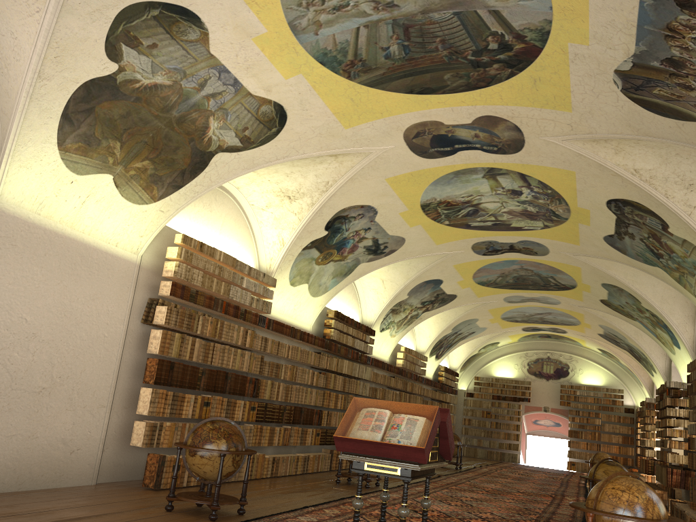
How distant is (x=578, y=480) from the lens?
2558 centimetres

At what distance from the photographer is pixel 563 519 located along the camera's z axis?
13.2 m

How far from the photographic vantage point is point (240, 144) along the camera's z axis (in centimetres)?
1146

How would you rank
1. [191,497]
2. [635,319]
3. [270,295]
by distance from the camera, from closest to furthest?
[191,497]
[270,295]
[635,319]

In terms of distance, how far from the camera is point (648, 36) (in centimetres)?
766

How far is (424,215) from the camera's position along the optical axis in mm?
16667

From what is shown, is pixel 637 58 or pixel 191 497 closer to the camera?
pixel 637 58

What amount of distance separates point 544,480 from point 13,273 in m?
21.7

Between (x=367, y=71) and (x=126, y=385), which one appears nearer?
(x=367, y=71)

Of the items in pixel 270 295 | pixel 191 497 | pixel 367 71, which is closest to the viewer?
pixel 191 497

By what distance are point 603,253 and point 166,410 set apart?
41.2 ft

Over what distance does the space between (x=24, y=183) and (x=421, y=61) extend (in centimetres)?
649

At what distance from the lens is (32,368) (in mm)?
9376

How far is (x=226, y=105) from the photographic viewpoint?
1041cm

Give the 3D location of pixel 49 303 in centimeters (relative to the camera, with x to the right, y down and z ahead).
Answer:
(-478, 49, 964)

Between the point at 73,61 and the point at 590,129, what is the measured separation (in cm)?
846

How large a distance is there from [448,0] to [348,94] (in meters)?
2.91

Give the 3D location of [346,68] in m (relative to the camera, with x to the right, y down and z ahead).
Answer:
(-0.02, -3.45, 10.18)

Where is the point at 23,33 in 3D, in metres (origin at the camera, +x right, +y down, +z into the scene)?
(-4.31, -3.18, 8.00)

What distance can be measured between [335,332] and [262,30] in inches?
445

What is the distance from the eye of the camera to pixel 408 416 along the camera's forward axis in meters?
8.09

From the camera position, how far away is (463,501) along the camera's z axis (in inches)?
559

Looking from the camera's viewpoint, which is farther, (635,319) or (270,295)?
(635,319)
